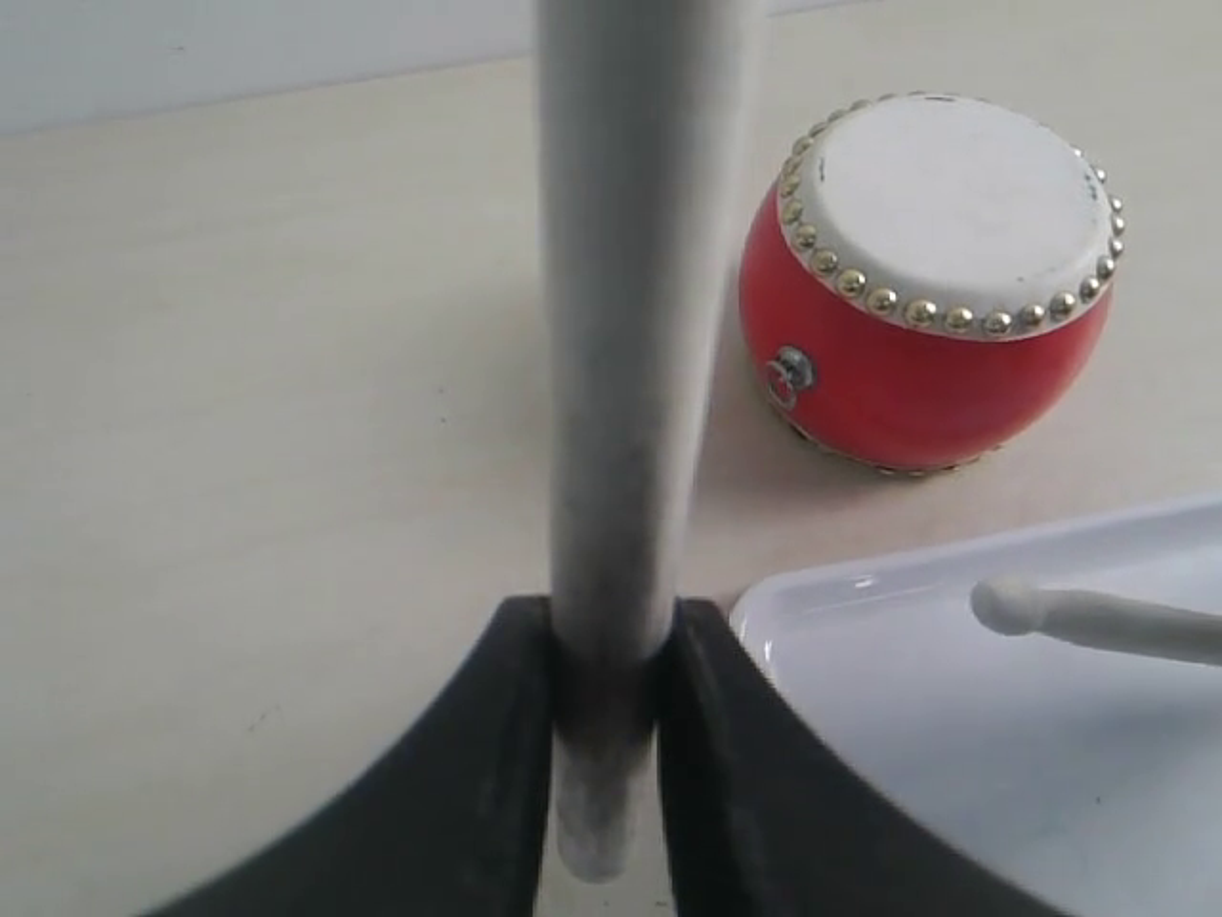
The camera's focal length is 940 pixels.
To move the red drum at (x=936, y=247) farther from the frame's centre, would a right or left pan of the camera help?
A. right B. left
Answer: B
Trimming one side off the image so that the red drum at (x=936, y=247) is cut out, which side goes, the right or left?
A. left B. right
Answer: B
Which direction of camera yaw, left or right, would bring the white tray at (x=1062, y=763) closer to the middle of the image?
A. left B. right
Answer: B
